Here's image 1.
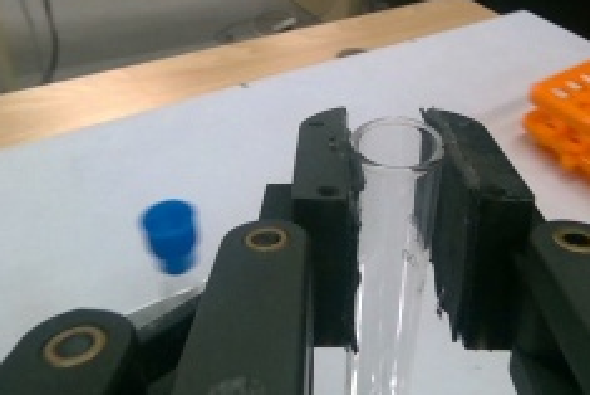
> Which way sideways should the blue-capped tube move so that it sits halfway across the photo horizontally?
right
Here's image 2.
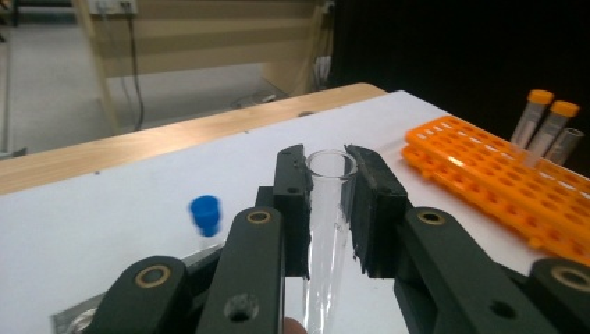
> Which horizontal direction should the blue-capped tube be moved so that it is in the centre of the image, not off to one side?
right
